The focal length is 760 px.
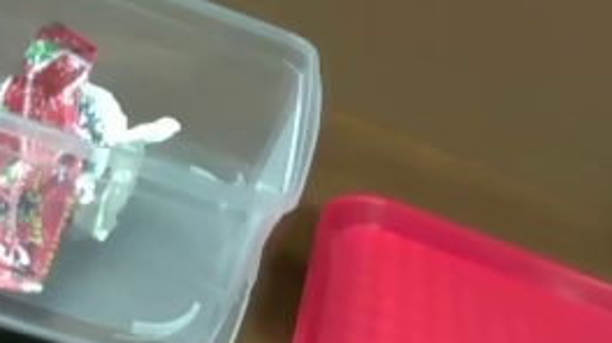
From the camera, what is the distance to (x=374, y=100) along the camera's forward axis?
625mm

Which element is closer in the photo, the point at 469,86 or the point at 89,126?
the point at 89,126

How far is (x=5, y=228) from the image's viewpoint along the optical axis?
0.340 m

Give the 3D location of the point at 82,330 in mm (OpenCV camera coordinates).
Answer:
(-99, 70, 332)

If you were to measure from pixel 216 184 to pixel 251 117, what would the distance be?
0.175m

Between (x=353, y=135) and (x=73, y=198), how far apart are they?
0.973ft

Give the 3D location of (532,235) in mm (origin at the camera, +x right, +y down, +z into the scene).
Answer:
(173, 49, 571)

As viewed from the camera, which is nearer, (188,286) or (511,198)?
(188,286)

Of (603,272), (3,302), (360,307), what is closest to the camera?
(3,302)

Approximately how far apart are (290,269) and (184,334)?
0.101m

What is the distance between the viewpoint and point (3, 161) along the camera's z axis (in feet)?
1.163

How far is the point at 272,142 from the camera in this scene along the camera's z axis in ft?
1.429

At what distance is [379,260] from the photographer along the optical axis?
18.34 inches

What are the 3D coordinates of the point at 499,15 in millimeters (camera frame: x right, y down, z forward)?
(149, -120, 581)

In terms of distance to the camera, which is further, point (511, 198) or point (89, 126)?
point (511, 198)

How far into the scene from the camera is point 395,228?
0.498 metres

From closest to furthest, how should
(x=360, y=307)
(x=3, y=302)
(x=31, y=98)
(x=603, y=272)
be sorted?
(x=3, y=302), (x=31, y=98), (x=360, y=307), (x=603, y=272)

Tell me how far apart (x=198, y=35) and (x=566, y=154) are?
1.145 ft

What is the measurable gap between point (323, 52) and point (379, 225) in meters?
0.177

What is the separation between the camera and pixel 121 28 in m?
0.436

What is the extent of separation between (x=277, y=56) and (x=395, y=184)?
0.171m

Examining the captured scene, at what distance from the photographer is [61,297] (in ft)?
1.089

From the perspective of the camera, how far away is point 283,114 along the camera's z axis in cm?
43.0
